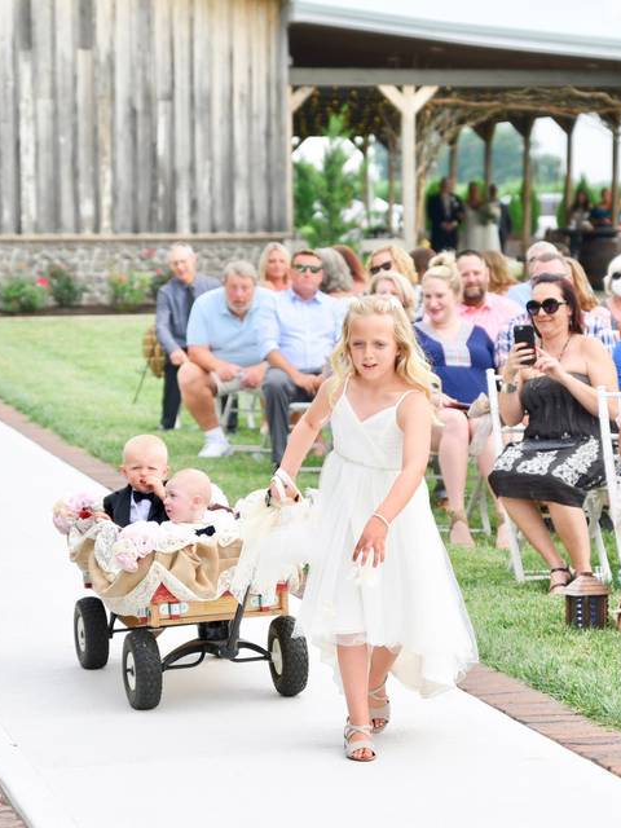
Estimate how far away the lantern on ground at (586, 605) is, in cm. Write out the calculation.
Edges: (586, 573), (586, 629)
Actual span ≈ 21.8 cm
Apparent span = 629 − 573 = 56 px
Focal length ≈ 1840 px
Distance = focal length × actual span ÷ apparent span = 1840 × 21.8 ÷ 56 = 716.3 cm
